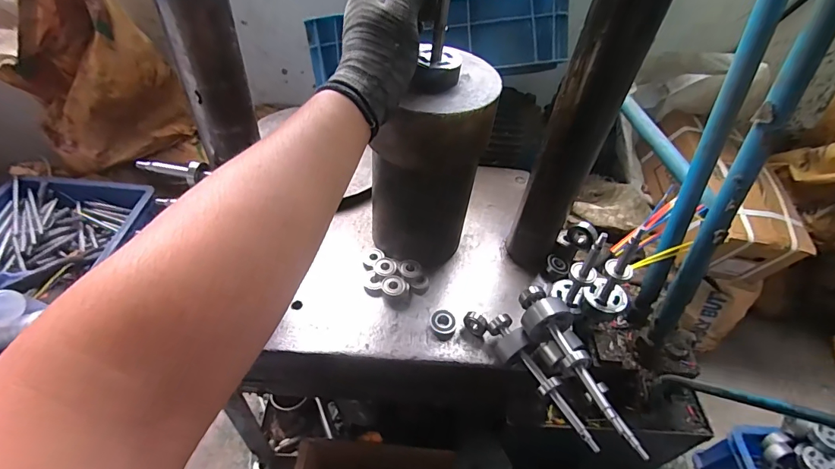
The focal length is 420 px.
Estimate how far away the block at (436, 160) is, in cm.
52.1
